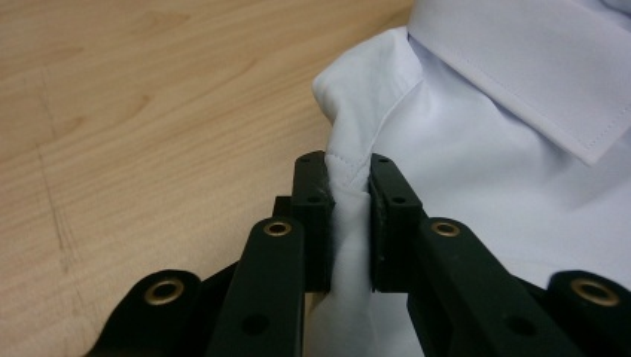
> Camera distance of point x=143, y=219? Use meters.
approx. 0.134 meters
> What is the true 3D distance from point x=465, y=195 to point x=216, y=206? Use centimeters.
approx. 10.1 centimeters
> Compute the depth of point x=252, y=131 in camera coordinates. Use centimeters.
approx. 16.3 centimeters
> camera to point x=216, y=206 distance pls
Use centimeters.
approx. 13.9 centimeters
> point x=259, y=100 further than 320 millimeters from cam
no
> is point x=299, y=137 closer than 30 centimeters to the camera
yes
